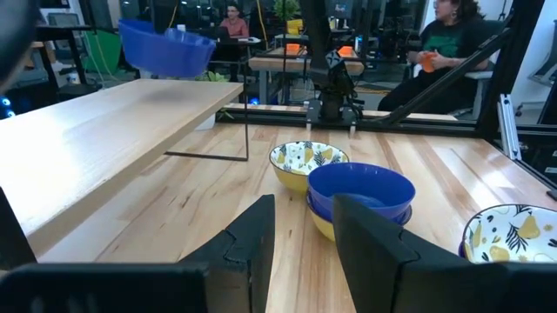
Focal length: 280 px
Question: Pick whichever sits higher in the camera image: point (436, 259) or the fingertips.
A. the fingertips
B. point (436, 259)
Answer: A.

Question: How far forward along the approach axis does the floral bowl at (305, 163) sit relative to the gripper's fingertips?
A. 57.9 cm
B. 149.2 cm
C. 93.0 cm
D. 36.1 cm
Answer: D.

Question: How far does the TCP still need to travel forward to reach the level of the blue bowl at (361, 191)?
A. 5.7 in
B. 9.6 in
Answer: B.

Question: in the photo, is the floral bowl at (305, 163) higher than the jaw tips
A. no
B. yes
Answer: B.

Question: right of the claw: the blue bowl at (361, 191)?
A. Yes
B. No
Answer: A.

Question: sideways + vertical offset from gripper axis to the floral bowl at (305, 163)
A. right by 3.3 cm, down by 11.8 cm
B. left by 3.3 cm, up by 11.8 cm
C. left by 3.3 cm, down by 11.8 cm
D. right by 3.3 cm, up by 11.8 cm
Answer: A.

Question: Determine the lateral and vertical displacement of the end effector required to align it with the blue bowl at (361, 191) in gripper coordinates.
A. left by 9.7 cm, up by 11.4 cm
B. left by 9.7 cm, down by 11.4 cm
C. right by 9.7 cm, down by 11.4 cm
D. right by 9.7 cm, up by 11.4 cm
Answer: C.

